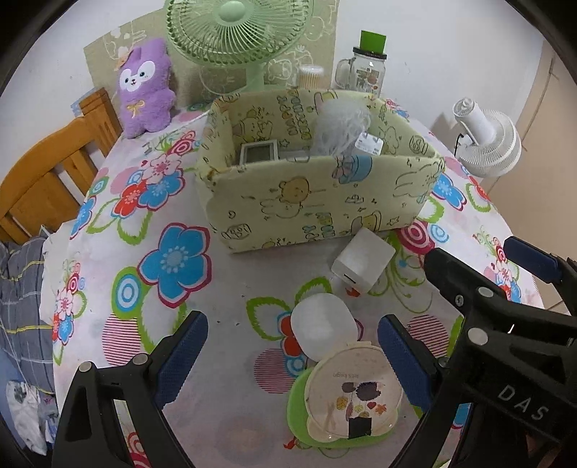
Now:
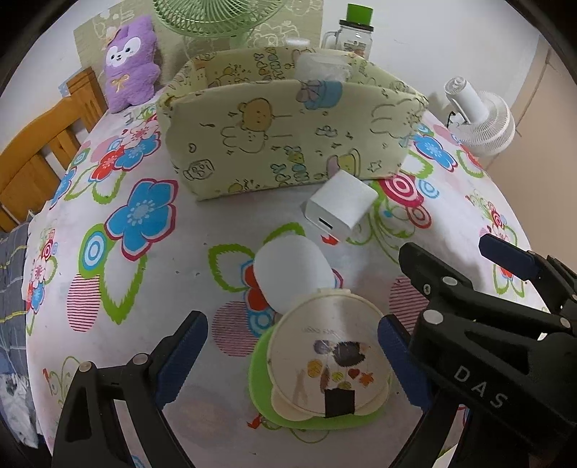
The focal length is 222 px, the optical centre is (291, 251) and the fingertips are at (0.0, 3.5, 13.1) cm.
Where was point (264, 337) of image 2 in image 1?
[299, 379]
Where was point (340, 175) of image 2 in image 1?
[363, 233]
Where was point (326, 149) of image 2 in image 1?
[353, 212]
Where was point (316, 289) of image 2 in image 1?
[343, 343]
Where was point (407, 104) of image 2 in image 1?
[427, 169]
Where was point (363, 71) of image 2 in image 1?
[383, 117]
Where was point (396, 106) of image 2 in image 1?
[417, 172]
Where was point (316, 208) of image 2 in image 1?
[342, 267]
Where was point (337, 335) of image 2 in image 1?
[360, 378]
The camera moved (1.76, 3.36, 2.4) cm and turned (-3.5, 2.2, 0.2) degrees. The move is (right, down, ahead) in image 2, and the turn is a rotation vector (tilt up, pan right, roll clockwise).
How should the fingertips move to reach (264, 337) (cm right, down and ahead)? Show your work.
Match in image 1: (299, 379)
Lens distortion: too large to triangulate
Depth by eye: about 12.8 cm
Right of the camera: about -1.7 cm
Down from the camera: about 5.3 cm
Offset = (right, down, depth) - fingertips = (-1.7, 5.3, 12.8) - (0.0, 3.5, 13.1) = (-1.7, 1.8, -0.3) cm
Between the fingers? maybe
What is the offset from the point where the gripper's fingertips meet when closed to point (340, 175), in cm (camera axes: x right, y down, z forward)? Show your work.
Match in image 1: (363, 233)
Lens distortion: too large to triangulate
Depth by eye: about 16.8 cm
Right of the camera: about 4.0 cm
Down from the camera: about -6.1 cm
Offset = (right, down, depth) - fingertips = (4.0, -6.1, 16.8) - (0.0, 3.5, 13.1) = (4.0, -9.6, 3.7) cm
Between the fingers? no
